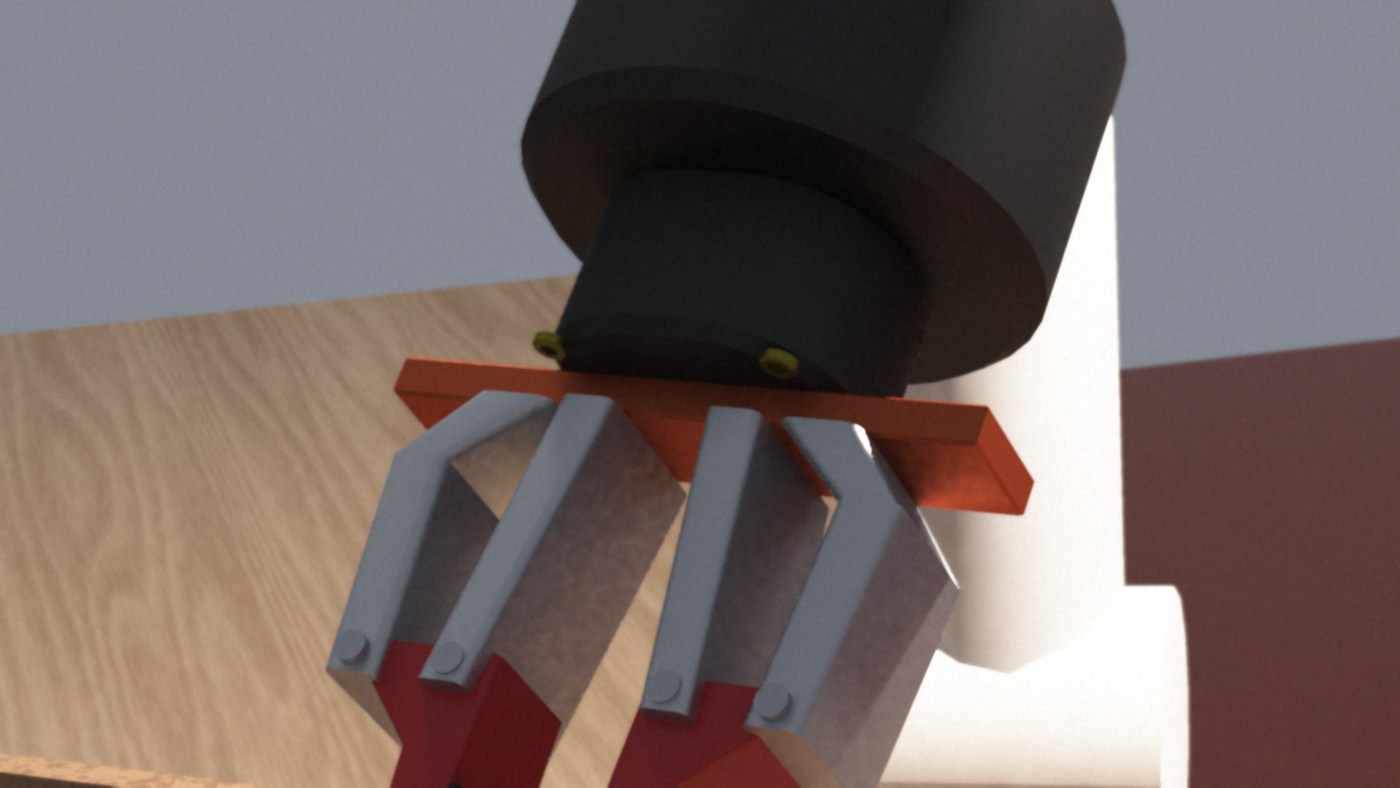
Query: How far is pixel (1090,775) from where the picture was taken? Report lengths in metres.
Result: 0.850
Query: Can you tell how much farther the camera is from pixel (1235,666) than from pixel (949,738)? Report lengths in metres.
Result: 3.276
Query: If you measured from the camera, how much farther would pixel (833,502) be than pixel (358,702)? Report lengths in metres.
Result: 1.160
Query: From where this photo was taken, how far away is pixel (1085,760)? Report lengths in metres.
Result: 0.851
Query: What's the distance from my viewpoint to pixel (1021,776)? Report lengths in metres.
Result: 0.854
